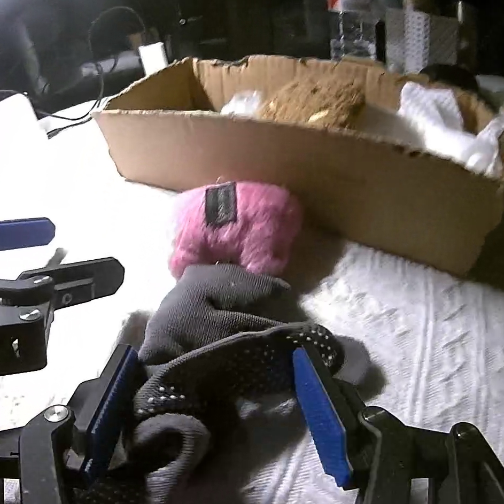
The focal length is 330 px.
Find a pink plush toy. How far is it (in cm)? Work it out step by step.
Location: (235, 230)
Edges: (174, 231), (301, 227)
Size in pixels = sqrt((301 - 174)**2 + (231 - 227)**2) = 127 px
True size ~ 6.4 cm
Distance = focal length * true size / size in pixels = 330 * 6.4 / 127 = 16.6 cm
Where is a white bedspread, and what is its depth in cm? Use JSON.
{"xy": [459, 341], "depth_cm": 11.8}
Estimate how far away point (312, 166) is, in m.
0.147
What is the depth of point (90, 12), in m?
0.337
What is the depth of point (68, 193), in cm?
25.6
